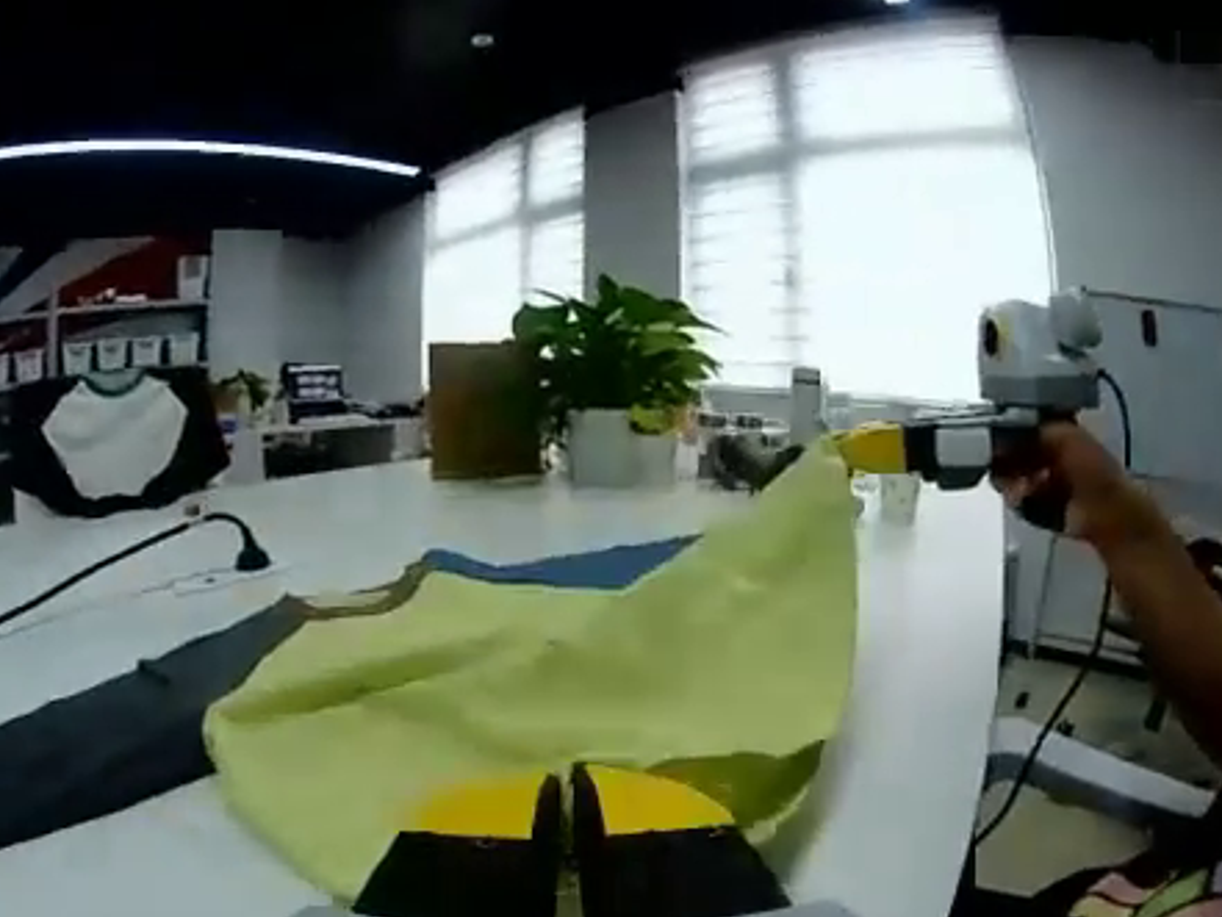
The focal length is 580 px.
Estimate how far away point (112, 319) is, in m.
3.47
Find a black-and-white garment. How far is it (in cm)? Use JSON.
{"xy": [101, 450], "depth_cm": 82.4}
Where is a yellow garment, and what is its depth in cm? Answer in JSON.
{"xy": [724, 621], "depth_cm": 28.0}
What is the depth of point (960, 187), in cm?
168.7
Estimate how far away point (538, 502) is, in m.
0.86
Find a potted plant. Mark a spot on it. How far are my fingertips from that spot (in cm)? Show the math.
Where the fingertips would meet: at (563, 735), depth ≈ 12.4 cm
Potted plant: at (619, 364), depth ≈ 97.1 cm
Ahead = object depth − fingertip depth = 97.1 − 12.4 = 84.7 cm
Right of the fingertips ≈ 7.9 cm
Down from the fingertips ≈ -29.9 cm
Total distance = √(ahead² + right² + down²) = √(84.7² + 7.9² + (-29.9)²) = 90.2 cm
